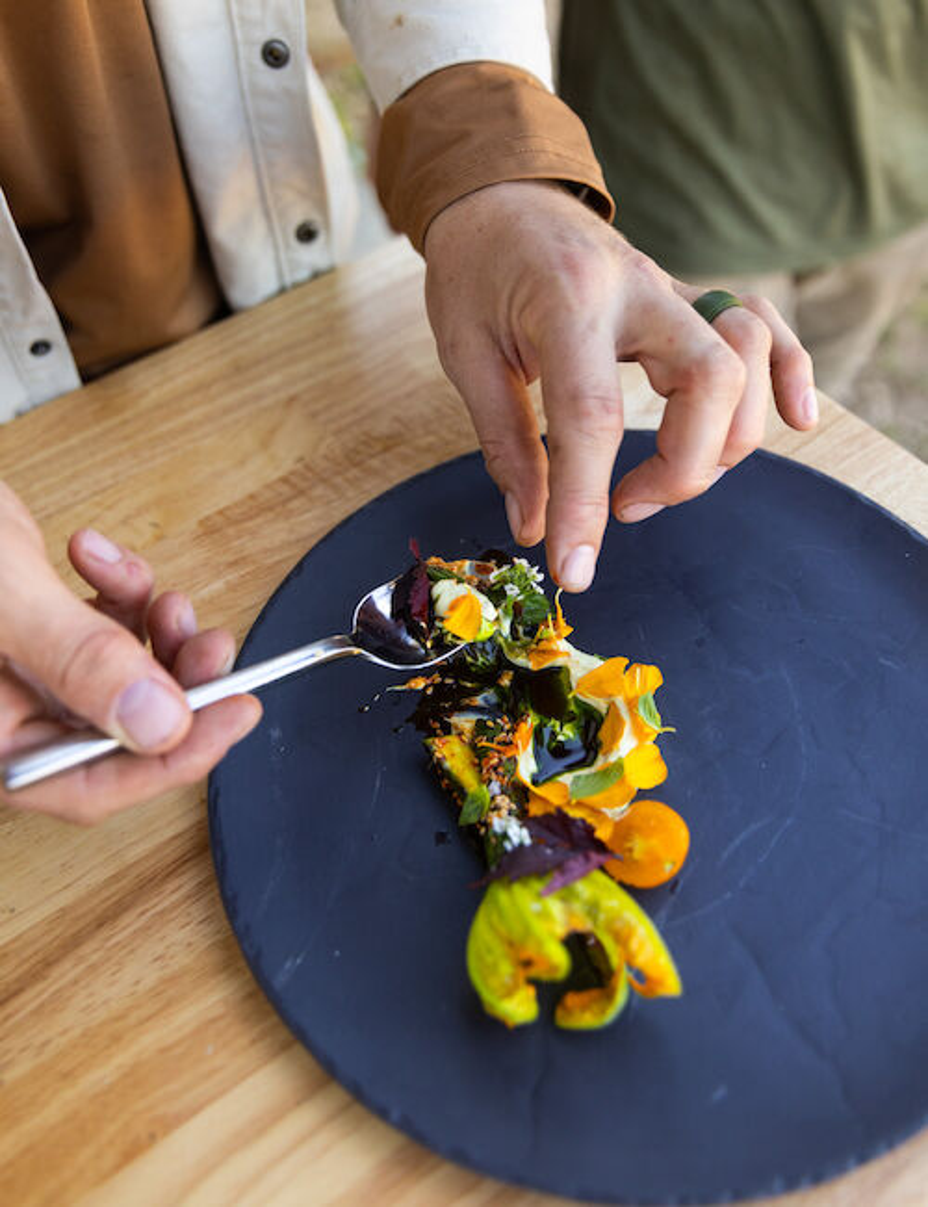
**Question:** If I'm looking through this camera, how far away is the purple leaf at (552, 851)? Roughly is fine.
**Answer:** 47 cm

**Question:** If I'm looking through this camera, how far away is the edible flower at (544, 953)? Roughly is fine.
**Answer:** 44 cm

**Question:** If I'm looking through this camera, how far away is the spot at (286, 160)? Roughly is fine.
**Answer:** 66 cm

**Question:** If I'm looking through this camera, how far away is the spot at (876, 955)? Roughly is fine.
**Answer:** 47 cm

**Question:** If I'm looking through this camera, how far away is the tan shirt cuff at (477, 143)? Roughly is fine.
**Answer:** 57 cm

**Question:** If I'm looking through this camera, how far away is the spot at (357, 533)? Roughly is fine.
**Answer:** 58 cm

